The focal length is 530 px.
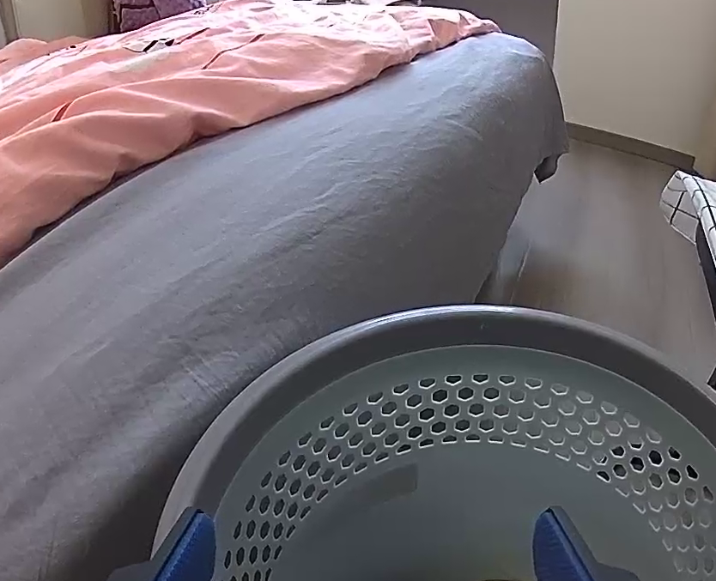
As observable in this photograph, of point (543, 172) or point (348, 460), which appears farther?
point (543, 172)

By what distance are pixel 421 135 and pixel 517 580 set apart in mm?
398

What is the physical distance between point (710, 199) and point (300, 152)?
36.1 centimetres

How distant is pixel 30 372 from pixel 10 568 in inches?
3.91

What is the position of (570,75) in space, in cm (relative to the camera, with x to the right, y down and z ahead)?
(76.4, -83.1, 174.5)

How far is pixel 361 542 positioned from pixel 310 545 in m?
0.050

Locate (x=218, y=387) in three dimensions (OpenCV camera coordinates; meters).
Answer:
(-0.068, 0.046, 0.249)

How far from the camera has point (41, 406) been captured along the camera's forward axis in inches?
8.21

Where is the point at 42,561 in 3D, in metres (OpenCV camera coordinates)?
(-0.127, 0.099, 0.160)

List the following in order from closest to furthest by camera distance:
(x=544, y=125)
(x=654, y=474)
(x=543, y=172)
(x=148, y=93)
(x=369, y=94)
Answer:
(x=654, y=474)
(x=148, y=93)
(x=369, y=94)
(x=544, y=125)
(x=543, y=172)

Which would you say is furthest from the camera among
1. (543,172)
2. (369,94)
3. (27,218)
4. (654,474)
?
(543,172)

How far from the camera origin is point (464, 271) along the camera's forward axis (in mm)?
590

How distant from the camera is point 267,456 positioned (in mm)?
228

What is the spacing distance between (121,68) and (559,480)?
0.537m

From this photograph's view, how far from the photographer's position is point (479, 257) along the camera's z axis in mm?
651

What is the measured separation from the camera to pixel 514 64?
2.703ft

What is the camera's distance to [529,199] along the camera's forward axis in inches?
57.49

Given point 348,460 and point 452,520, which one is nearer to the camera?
point 348,460

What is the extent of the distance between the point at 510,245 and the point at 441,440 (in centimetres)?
103.9

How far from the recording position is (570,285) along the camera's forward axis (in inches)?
44.93

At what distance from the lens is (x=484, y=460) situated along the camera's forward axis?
30.3 centimetres

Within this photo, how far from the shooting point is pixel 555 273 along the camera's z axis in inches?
46.46

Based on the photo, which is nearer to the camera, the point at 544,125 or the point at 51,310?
the point at 51,310
